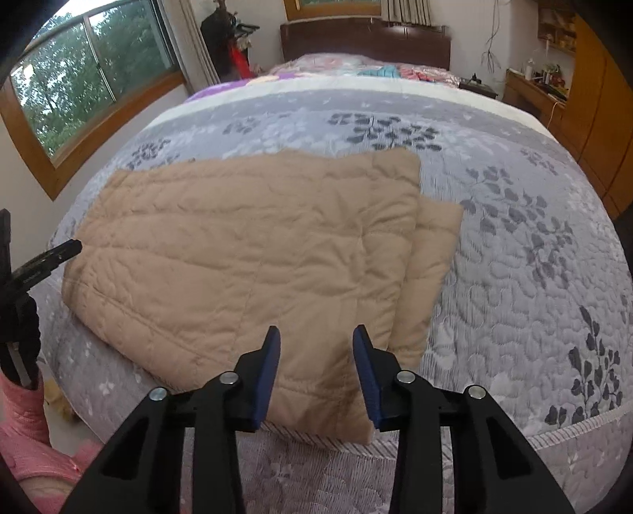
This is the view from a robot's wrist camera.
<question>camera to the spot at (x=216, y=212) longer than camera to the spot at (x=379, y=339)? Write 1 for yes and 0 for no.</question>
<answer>1</answer>
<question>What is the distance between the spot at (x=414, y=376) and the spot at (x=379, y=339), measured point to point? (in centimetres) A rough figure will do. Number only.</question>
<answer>7</answer>
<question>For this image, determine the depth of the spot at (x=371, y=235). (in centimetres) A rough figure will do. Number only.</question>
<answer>18</answer>
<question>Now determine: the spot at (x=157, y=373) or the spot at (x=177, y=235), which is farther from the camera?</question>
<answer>spot at (x=177, y=235)</answer>
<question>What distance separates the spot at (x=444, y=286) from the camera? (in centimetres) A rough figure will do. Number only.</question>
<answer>20</answer>
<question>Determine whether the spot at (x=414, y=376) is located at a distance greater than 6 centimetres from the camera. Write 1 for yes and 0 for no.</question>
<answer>1</answer>
